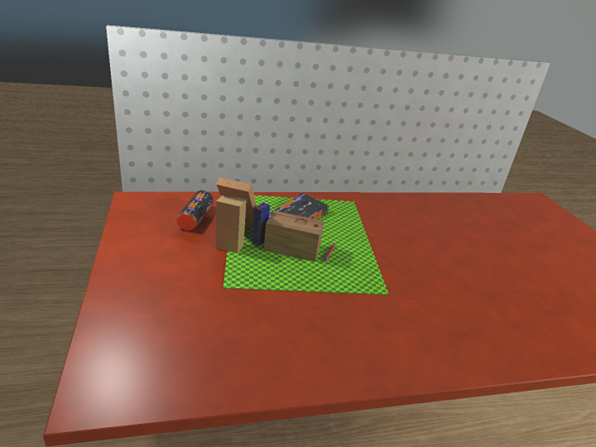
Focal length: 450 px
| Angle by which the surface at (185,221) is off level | 90 degrees |
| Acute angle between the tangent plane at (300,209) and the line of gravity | 82 degrees |
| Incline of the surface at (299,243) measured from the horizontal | 90 degrees |
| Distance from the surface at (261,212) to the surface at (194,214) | 7 inches |
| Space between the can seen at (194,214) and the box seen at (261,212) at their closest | 6 inches |
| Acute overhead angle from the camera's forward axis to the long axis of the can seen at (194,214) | 5 degrees |
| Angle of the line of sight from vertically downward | 60 degrees |
